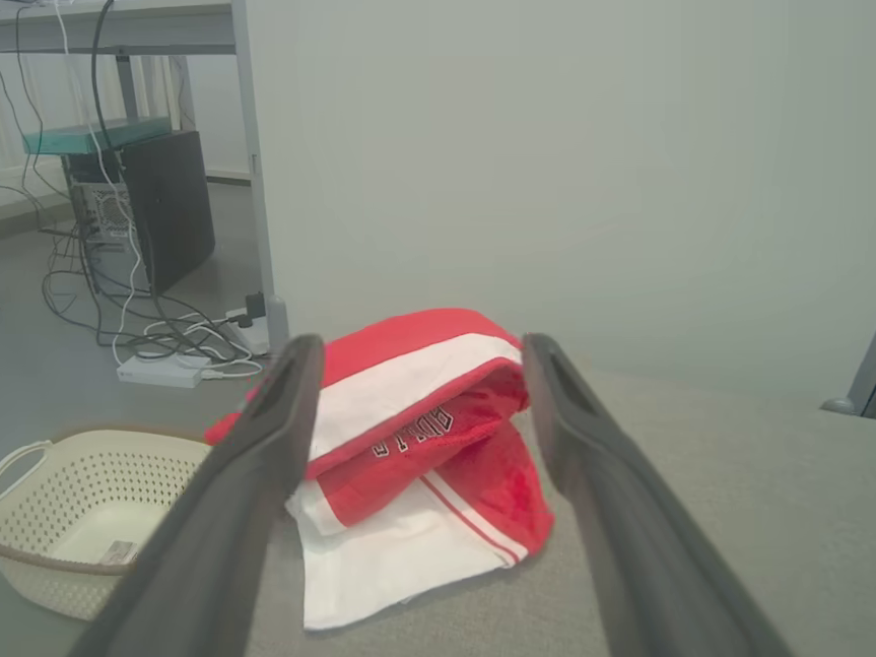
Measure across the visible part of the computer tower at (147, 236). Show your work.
Physical size ≈ 44.2 cm
Opposite edges: (129, 144), (159, 293)
Size in the image = √((159 − 129)² + (293 − 144)²) = 152 px
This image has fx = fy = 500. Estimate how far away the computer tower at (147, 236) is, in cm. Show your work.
Distance from the camera = focal length × physical size / size in the image = 500 × 44.2 / 152 = 145.4 cm
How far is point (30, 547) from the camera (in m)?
0.738
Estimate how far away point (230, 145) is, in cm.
281.2
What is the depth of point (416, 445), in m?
0.297
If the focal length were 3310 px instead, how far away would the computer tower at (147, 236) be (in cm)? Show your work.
Distance from the camera = focal length × physical size / size in the image = 3310 × 44.2 / 152 = 962.5 cm
